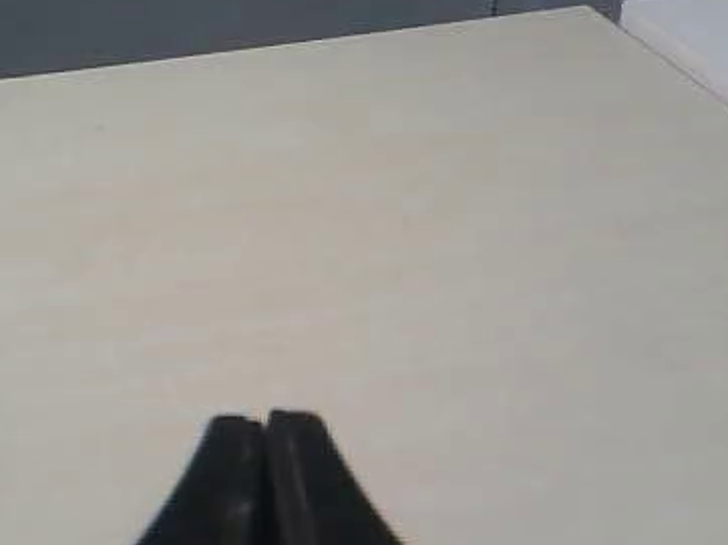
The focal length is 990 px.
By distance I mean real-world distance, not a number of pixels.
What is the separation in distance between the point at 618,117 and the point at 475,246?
16.7 cm

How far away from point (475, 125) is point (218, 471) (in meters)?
0.52

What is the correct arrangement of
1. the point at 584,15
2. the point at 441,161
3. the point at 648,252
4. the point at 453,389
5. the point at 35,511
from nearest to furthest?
the point at 35,511, the point at 453,389, the point at 648,252, the point at 441,161, the point at 584,15

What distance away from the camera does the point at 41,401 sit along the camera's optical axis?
406mm

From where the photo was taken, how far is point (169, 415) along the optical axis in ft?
1.32

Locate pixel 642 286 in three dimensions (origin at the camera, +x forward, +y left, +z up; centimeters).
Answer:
(47.5, -12.8, -0.6)

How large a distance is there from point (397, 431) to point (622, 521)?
0.09m

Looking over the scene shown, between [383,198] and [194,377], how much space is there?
16.5 centimetres

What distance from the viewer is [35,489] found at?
1.210 feet

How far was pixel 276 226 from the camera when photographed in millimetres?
512

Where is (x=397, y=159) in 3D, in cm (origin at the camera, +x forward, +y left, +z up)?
(56.7, -1.9, 6.4)

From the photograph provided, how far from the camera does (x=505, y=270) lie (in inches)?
19.06

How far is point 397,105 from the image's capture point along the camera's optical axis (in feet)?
2.04

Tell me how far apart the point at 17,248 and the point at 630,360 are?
0.30m

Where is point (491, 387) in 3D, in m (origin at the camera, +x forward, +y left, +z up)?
(0.420, -0.052, -0.047)

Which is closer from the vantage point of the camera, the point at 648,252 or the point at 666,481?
the point at 666,481

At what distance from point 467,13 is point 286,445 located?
3.259 feet

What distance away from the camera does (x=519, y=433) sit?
1.310ft

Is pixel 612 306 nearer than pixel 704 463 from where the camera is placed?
No

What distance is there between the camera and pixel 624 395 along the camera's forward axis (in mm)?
418

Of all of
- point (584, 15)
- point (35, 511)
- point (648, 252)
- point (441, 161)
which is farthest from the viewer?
point (584, 15)

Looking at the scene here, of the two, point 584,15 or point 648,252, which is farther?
point 584,15

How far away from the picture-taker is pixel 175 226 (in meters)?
0.51
